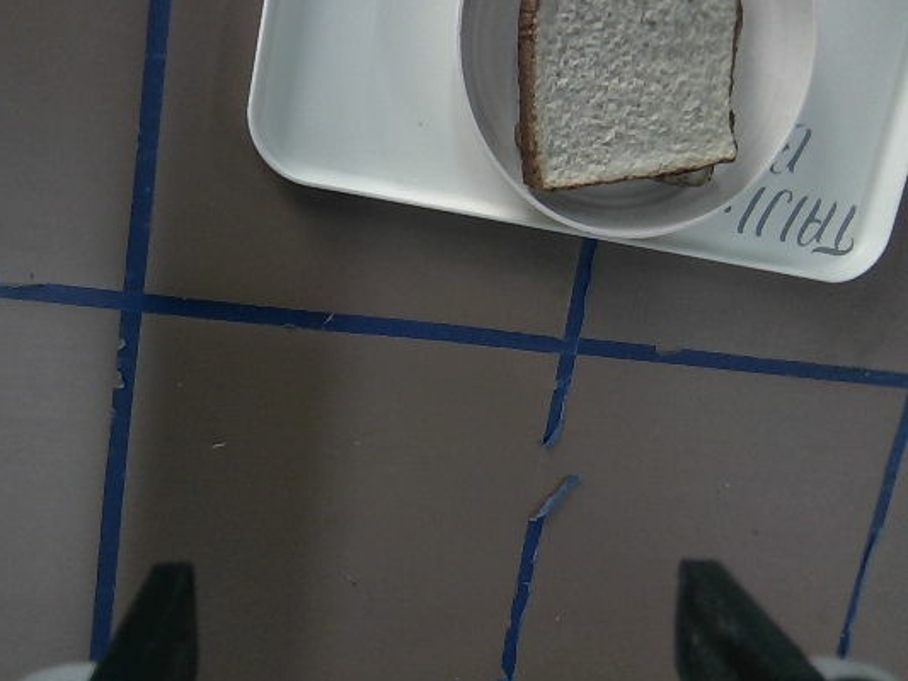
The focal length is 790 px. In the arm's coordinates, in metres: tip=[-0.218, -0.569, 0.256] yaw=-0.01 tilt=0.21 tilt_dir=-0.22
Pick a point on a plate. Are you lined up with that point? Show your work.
Plate: pixel (486, 58)
Going straight down, the gripper lands at: (290, 332)
Offset right in the image ≈ 0.105 m
Offset up in the image ≈ 0.139 m
Image right, in the arm's axes = (cos(yaw), sin(yaw)) = (cos(-0.01), sin(-0.01)) = (1.000, -0.010)
Image up, in the arm's axes = (-sin(yaw), cos(yaw)) = (0.010, 1.000)
Move = offset right × image right + offset up × image up = 0.105 × (1.000, -0.010) + 0.139 × (0.010, 1.000) = (0.106, 0.138) m
Target = tip + move = (-0.218, -0.569) + (0.106, 0.138) = (-0.112, -0.431) m
Length of the move = √(0.106² + 0.138²) = 0.174 m
Lined up (within 0.02 m)? 0.174 ≥ 0.02, so no
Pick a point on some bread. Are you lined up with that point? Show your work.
Bread: pixel (634, 40)
Going straight down, the gripper lands at: (290, 332)
Offset right in the image ≈ 0.169 m
Offset up in the image ≈ 0.144 m
Image right, in the arm's axes = (cos(yaw), sin(yaw)) = (cos(-0.01), sin(-0.01)) = (1.000, -0.010)
Image up, in the arm's axes = (-sin(yaw), cos(yaw)) = (0.010, 1.000)
Move = offset right × image right + offset up × image up = 0.169 × (1.000, -0.010) + 0.144 × (0.010, 1.000) = (0.170, 0.142) m
Target = tip + move = (-0.218, -0.569) + (0.170, 0.142) = (-0.048, -0.427) m
Length of the move = √(0.170² + 0.142²) = 0.222 m
Lined up (within 0.02 m)? 0.222 ≥ 0.02, so no
